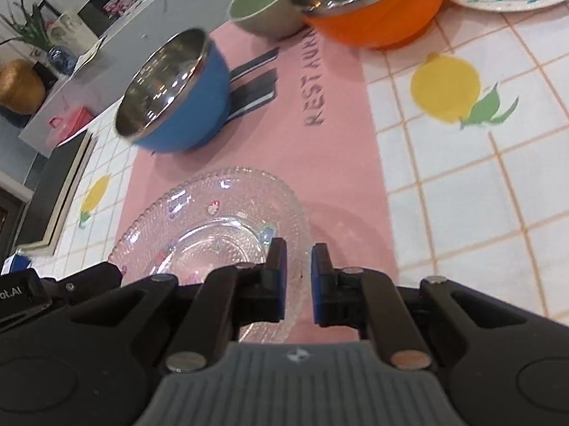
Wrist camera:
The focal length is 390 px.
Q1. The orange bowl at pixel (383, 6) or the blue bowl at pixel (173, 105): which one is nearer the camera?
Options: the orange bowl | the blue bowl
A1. the orange bowl

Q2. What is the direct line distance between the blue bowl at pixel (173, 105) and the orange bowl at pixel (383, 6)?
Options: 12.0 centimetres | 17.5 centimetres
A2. 17.5 centimetres

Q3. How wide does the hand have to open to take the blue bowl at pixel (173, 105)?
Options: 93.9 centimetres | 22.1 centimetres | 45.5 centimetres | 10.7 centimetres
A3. 10.7 centimetres

